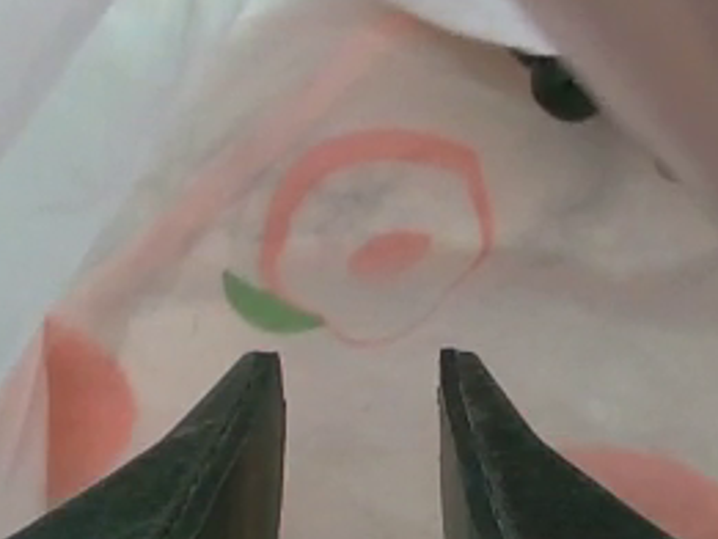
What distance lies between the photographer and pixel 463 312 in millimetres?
269

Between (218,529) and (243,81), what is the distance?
218 mm

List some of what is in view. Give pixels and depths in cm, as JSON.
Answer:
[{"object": "printed bag floor", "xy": [383, 221], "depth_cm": 28.0}]

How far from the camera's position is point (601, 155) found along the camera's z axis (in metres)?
0.262

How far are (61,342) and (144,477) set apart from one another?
0.217 metres

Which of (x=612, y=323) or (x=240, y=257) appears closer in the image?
(x=612, y=323)

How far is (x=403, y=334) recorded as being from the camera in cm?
27.4

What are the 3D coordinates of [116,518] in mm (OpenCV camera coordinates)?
(-20, 21, 91)

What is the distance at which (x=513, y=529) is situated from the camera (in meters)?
0.086

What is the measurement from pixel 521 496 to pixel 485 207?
0.182 m

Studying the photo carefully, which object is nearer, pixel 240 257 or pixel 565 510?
pixel 565 510

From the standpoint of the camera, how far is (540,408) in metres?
0.259

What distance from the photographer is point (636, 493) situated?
0.249 m

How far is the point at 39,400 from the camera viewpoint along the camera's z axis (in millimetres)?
309

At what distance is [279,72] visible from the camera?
0.296 meters

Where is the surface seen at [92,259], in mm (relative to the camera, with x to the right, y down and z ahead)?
(-76, -3, 311)

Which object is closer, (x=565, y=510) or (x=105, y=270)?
(x=565, y=510)

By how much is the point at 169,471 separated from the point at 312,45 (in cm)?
20.8
